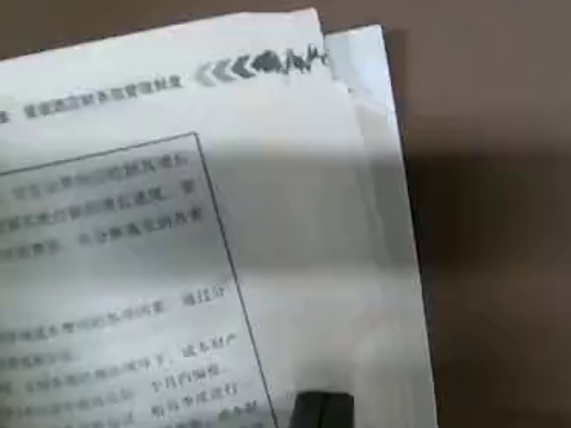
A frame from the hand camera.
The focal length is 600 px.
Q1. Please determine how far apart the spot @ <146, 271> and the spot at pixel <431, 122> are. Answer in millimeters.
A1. 80 mm

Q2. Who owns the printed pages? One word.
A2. Unknown

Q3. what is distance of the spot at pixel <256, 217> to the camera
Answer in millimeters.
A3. 150 mm

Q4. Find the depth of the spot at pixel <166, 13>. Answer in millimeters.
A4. 173 mm

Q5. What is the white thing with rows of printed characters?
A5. An open book or printed pages

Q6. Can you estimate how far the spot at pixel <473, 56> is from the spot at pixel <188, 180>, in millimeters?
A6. 75 mm

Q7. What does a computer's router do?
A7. Forwards data between networks

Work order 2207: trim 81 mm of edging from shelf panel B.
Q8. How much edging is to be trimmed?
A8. The work order says to trim 81 mm of edging.

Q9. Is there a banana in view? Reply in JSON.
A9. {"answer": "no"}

